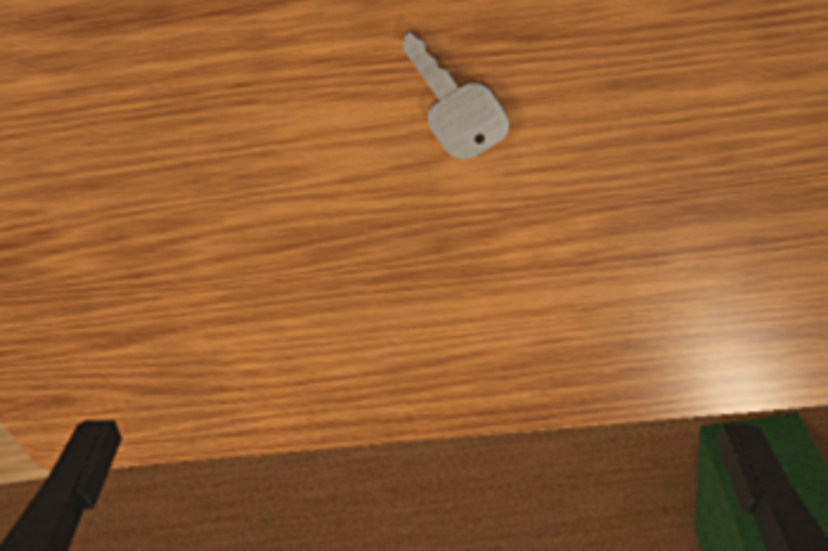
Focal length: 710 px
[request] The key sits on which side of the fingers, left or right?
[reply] right
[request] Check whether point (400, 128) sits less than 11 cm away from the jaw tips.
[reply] no
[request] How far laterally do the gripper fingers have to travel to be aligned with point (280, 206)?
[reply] 5.7 cm left
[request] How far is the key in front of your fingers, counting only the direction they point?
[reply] 15.8 cm
